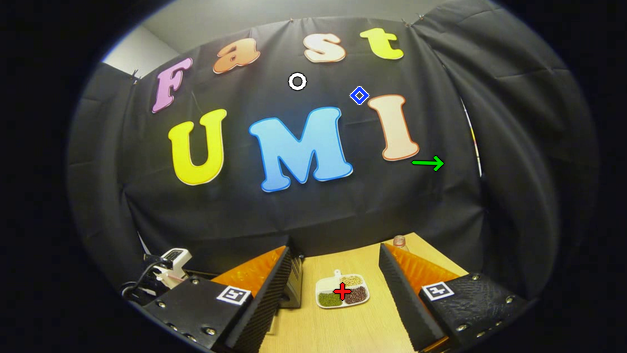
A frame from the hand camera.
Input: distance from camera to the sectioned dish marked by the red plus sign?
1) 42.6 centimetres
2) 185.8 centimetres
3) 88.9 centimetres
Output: 1)
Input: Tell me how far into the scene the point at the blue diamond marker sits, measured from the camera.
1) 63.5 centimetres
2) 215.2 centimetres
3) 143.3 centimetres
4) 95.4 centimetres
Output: 1)
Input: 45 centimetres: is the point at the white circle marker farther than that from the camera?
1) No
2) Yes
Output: 2)
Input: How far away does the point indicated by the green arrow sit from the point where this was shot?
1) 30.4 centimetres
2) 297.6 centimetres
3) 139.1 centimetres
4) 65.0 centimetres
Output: 4)
